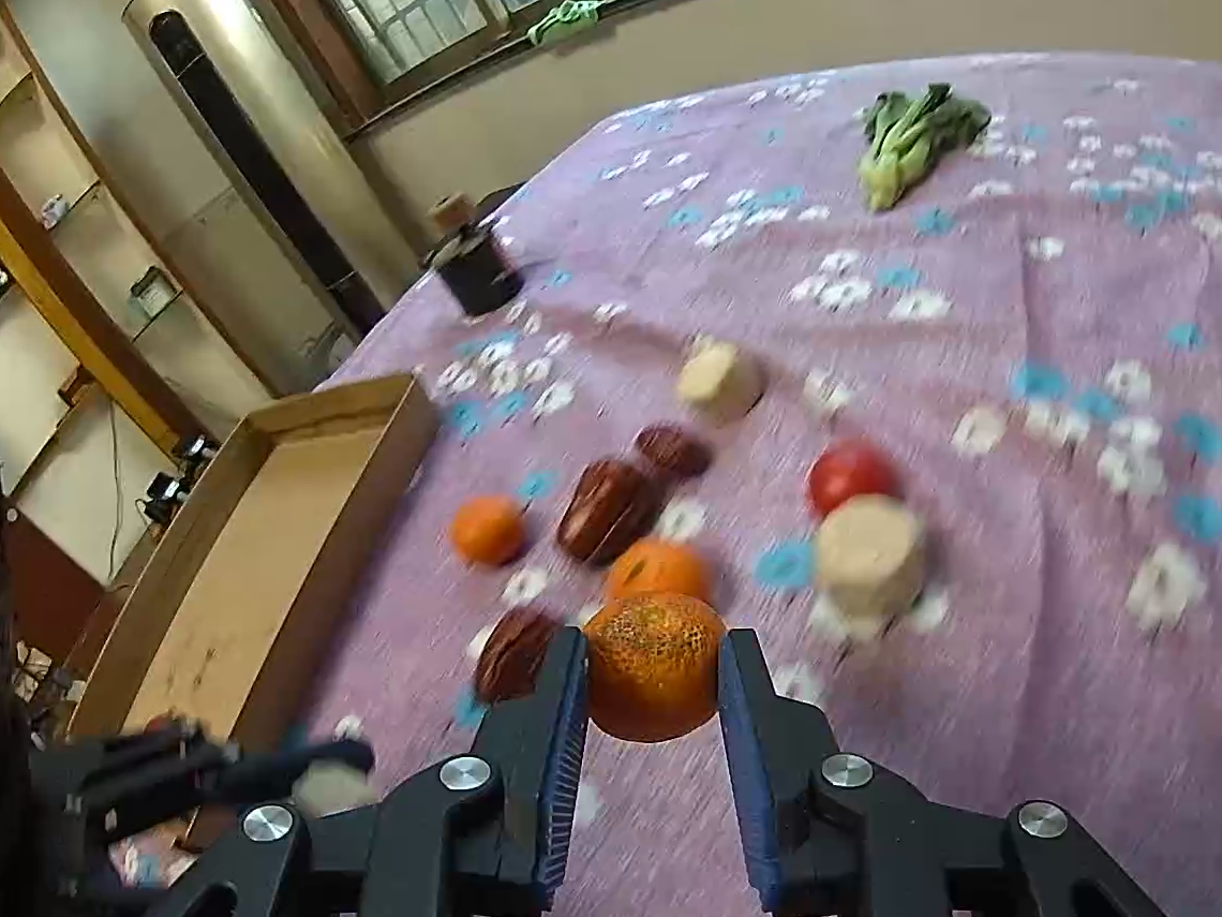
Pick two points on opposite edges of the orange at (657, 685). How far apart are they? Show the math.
True size ≈ 3.0 cm
Endpoints: (651, 593), (661, 740)
Apparent size = √((661 − 651)² + (740 − 593)²) = 147 px
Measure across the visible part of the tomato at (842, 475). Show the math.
True size ≈ 3.1 cm
Endpoints: (807, 486), (890, 462)
Apparent size = √((890 − 807)² + (486 − 462)²) = 86 px
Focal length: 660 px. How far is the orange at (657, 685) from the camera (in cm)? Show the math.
Depth = focal length × true size ÷ apparent size = 660 × 3.0 ÷ 147 = 13.5 cm
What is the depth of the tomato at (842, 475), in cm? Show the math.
Depth = focal length × true size ÷ apparent size = 660 × 3.1 ÷ 86 = 23.8 cm
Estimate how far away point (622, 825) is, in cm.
19.1
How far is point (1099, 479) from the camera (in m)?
0.184
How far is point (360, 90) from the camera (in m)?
1.775
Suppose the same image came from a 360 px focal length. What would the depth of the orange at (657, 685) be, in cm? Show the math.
Depth = focal length × true size ÷ apparent size = 360 × 3.0 ÷ 147 = 7.3 cm
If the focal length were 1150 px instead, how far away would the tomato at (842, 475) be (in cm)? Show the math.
Depth = focal length × true size ÷ apparent size = 1150 × 3.1 ÷ 86 = 41.5 cm
